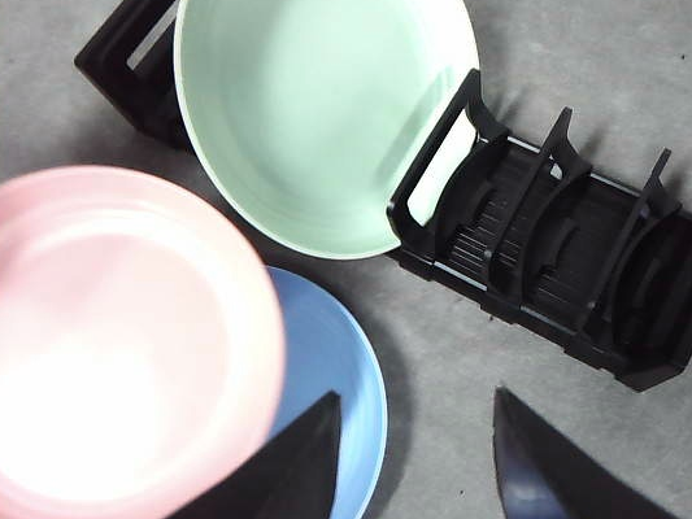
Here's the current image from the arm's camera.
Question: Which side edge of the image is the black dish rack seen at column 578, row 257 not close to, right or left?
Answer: left

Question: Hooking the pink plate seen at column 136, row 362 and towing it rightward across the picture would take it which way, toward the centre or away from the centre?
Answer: toward the centre

